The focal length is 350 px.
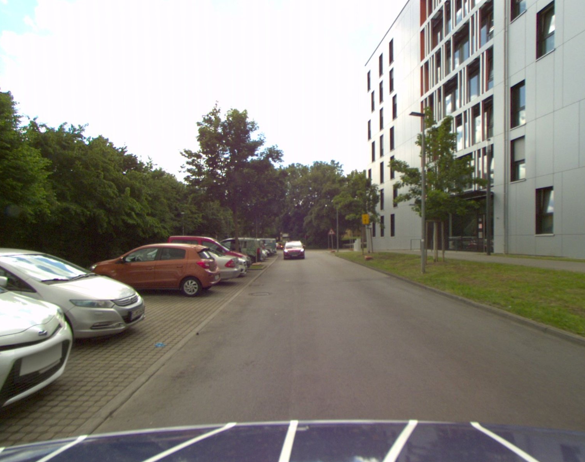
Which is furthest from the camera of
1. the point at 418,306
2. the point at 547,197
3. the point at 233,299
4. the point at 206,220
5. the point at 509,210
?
the point at 206,220

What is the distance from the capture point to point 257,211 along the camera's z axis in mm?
46562

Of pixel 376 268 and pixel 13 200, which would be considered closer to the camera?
pixel 13 200

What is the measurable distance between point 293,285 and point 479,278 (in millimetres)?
6288

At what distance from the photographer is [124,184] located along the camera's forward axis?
21.8 metres

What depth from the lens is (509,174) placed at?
61.9 ft

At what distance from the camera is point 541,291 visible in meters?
8.33

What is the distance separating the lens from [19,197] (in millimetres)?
12560

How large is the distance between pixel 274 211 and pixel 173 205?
15497 millimetres

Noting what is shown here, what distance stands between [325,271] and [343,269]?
4.04ft

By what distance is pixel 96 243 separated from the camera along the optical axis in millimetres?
20578

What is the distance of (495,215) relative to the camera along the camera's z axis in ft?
65.0

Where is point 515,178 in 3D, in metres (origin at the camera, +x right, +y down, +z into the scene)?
(11.82, -2.79, 18.75)

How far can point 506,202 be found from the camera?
18.8 m

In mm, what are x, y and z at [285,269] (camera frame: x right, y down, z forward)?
(-402, 2300, 20778)

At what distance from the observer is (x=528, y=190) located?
17.6 meters

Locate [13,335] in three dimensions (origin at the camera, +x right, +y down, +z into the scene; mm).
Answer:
(-2604, 978, 3268)

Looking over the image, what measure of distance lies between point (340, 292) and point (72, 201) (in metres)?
14.4

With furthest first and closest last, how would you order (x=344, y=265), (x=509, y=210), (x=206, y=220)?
(x=206, y=220), (x=344, y=265), (x=509, y=210)

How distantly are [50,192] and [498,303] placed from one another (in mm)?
17449

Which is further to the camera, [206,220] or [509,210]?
[206,220]

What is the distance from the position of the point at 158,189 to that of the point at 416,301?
2643 centimetres

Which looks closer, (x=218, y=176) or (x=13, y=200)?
(x=13, y=200)
